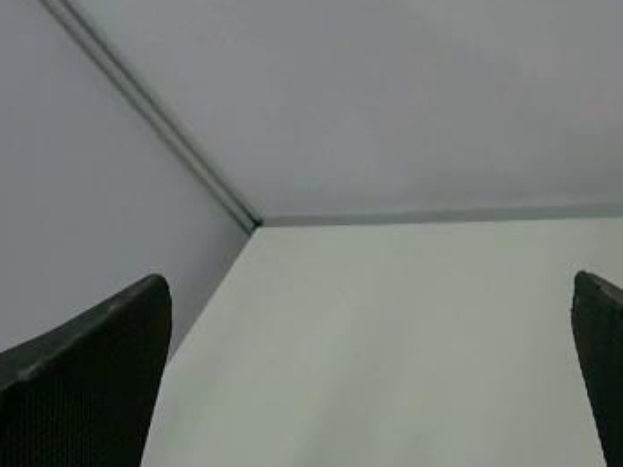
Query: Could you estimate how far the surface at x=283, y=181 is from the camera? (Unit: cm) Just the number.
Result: 106
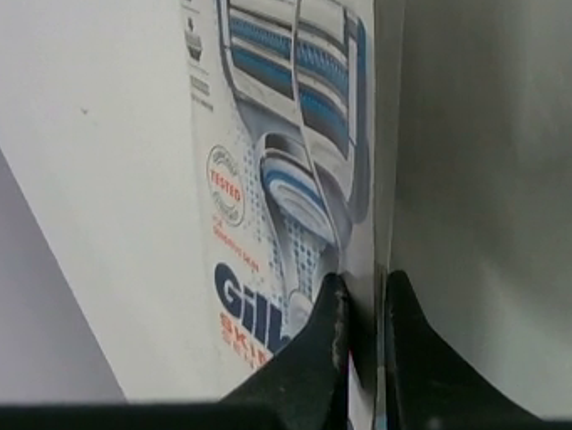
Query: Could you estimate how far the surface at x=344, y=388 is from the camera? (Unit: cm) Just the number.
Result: 8
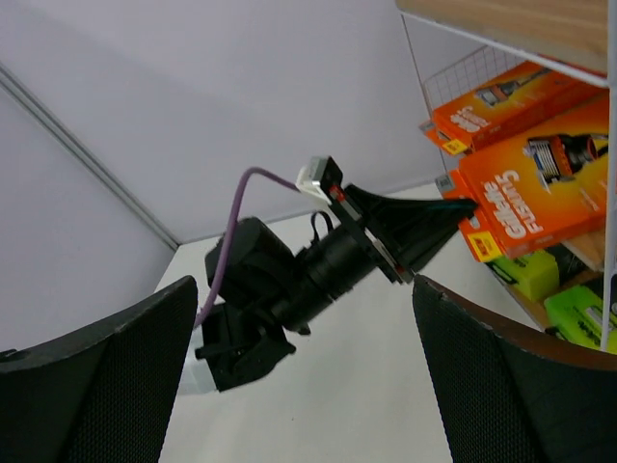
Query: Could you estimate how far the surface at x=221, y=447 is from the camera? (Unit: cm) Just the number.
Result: 62
